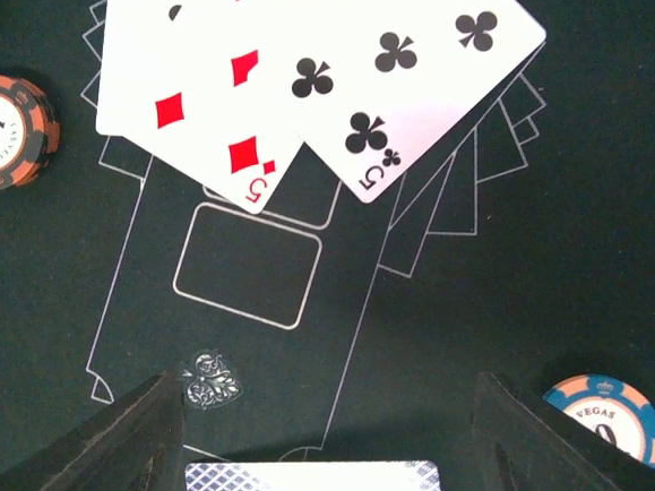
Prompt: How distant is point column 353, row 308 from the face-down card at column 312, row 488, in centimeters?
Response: around 6.1 cm

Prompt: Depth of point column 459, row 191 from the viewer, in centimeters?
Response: around 14.9 cm

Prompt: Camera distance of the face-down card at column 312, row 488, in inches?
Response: around 5.7 in

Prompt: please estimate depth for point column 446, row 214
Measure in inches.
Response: around 5.9 in

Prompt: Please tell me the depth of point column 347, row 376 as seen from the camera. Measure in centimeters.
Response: around 14.9 cm

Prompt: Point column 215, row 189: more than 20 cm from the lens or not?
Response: no

